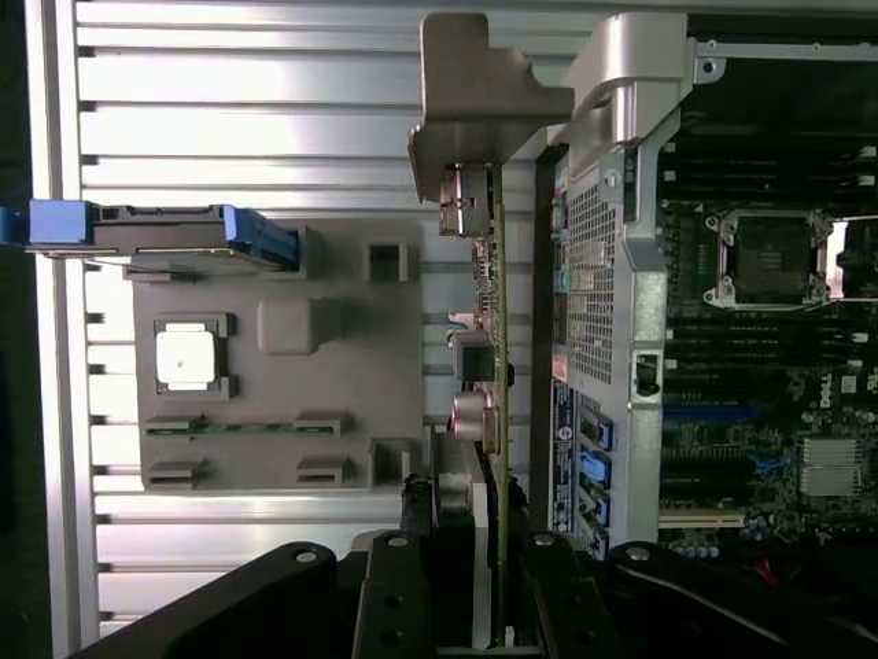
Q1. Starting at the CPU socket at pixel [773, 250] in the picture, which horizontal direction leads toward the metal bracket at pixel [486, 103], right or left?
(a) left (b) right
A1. a

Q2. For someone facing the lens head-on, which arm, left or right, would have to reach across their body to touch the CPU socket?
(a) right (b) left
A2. a

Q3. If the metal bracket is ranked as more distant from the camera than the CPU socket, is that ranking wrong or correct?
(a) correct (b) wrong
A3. b

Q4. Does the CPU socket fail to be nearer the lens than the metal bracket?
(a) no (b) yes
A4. b

